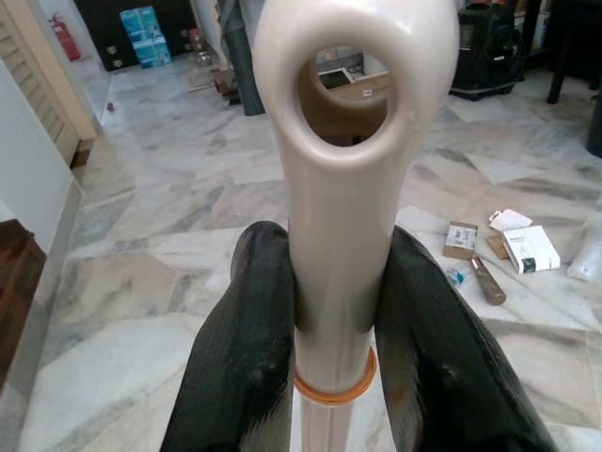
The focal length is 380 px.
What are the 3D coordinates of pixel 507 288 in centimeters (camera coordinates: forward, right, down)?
(102.1, 54.2, 17.1)

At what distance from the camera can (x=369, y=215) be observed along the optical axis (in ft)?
0.220

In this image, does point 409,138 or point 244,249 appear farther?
point 244,249

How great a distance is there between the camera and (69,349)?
1.102 metres

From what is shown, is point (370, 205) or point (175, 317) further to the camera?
point (175, 317)

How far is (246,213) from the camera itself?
1.463m

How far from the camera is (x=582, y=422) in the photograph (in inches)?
30.45

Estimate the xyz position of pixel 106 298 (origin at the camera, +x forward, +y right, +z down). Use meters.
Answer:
(1.236, -0.630, 0.237)

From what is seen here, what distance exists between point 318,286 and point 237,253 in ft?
0.080

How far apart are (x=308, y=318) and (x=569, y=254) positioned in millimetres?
1244

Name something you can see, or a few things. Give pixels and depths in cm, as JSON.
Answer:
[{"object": "cream broom handle", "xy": [339, 188], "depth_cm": 6.3}]

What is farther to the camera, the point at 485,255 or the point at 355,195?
the point at 485,255

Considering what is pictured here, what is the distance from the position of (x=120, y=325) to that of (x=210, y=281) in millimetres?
284

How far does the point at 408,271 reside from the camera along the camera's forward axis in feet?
0.247

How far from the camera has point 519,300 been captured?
0.984 m

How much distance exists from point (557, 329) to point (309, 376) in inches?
40.64

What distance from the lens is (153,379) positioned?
0.984 m

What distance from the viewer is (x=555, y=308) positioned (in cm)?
95.6
